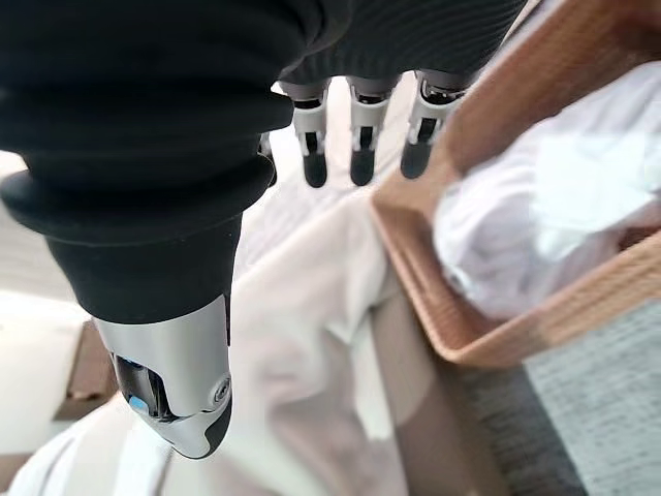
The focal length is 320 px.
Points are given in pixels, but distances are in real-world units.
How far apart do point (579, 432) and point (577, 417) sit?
15mm

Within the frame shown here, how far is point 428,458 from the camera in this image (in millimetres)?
323

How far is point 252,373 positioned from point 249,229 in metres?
1.03

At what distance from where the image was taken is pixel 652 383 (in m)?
0.34

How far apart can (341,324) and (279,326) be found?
7.7 cm

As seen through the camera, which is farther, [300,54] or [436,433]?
[436,433]

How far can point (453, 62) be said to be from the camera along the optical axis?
99mm

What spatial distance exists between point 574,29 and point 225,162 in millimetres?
462

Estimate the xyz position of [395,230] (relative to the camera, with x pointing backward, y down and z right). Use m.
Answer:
(-0.433, -0.044, 0.106)

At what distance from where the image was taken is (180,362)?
0.07 metres

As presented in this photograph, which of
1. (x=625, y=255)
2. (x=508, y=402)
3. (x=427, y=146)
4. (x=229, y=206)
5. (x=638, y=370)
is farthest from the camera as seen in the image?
(x=508, y=402)

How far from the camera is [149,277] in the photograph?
0.06 meters

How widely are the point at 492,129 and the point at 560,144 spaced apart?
0.373ft

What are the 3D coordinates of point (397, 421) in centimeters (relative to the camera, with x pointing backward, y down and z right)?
(-35.0, 16.8, 8.7)

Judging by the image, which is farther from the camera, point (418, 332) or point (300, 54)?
point (418, 332)

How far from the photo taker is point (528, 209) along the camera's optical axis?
30.8 cm

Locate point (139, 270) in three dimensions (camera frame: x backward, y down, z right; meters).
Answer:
(-0.059, 0.001, -0.032)

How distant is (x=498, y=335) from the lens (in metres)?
0.27

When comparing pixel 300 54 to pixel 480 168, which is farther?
pixel 480 168

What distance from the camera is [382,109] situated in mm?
143

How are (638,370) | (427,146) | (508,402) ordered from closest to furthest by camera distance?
(427,146), (638,370), (508,402)

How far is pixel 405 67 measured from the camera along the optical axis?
10.1 cm

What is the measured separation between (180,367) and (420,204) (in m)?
0.46
